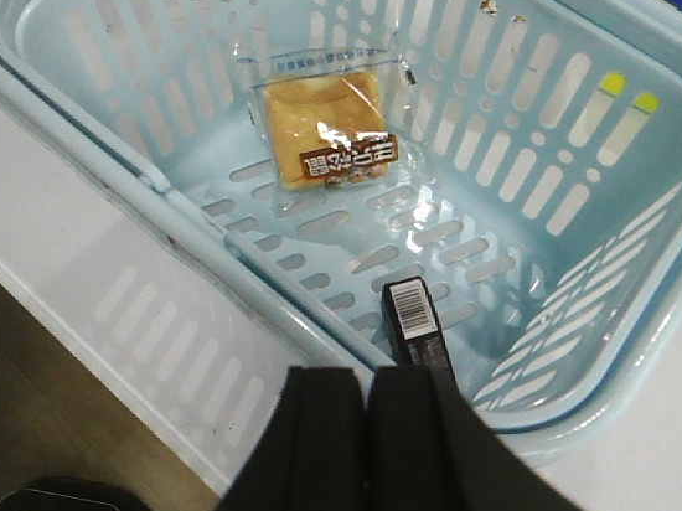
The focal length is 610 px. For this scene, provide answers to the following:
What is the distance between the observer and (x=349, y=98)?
38.4cm

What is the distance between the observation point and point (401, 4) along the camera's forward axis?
362mm

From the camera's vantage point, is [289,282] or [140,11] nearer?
[289,282]

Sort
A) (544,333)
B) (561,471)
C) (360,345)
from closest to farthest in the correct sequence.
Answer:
(360,345) < (544,333) < (561,471)

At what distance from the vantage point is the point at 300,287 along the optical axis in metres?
0.21

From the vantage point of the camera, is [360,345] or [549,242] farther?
[549,242]

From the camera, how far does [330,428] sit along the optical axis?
0.302 ft

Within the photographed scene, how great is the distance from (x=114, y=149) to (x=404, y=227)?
0.23m

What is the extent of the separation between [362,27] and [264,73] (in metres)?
0.07

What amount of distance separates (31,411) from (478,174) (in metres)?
1.00

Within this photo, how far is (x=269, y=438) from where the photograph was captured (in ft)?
0.30

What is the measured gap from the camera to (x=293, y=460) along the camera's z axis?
0.278 ft

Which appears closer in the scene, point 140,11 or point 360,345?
point 360,345

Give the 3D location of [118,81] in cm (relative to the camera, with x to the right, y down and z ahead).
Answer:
(-12.5, -9.8, 34.7)

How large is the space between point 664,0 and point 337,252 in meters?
0.29

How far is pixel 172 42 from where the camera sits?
1.197 ft

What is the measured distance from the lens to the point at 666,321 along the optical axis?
0.687ft

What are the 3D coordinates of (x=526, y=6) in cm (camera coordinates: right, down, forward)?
(9.4, -12.6, 30.8)

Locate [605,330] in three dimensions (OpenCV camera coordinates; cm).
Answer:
(9.3, 2.6, 21.4)

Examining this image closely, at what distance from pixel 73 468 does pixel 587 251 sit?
3.264 ft

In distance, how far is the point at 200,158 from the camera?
0.44 m

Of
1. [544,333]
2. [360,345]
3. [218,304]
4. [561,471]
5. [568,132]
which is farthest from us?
[218,304]

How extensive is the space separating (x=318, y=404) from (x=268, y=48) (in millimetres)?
381
